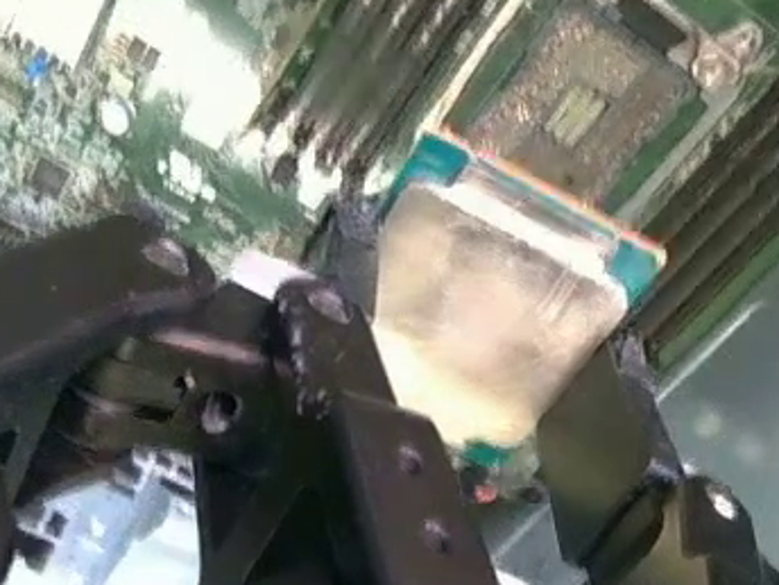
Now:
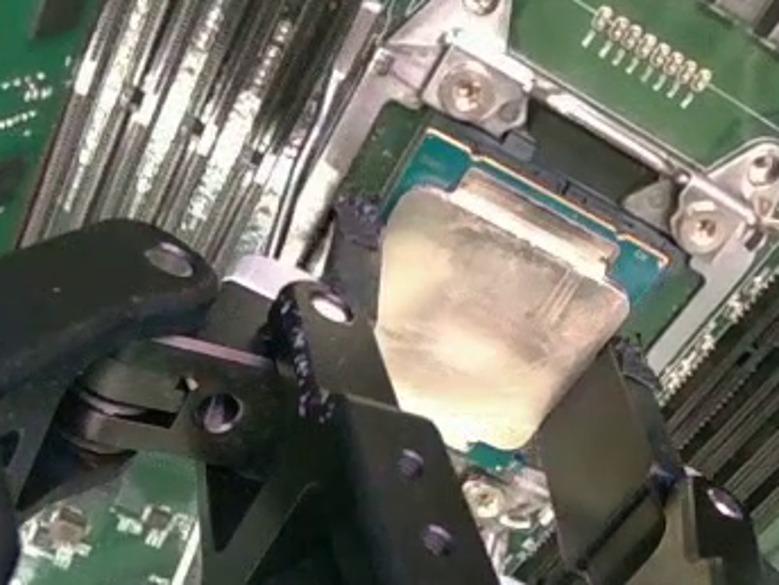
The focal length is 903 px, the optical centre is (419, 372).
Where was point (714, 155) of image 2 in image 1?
[720, 28]
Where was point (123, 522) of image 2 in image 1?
hidden
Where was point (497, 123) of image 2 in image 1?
out of view
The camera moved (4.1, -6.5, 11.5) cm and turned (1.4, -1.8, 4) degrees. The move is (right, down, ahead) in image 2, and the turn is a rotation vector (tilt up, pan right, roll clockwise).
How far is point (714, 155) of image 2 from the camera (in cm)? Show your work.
In image 1: (720, 28)
Lens distortion: small
Without the rotation = (720, 28) rotated by (-1.4, 1.8, -4) degrees = (725, 28)
Parallax in y = 28 - 155 = -127 px
Pixels from centre = 28 - 372 = -344 px
Depth = (focal length * move down - pixels from centre * move ahead) / parallax = (903 * (-6.5) - (-344) * 11.5) / (-127) = (-5869.5 - (-3956)) / (-127) = -1913.5 / (-127) = 15.1 cm
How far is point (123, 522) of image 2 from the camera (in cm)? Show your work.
In image 1: hidden, so can't triangulate
Estimated depth: about 19.7 cm
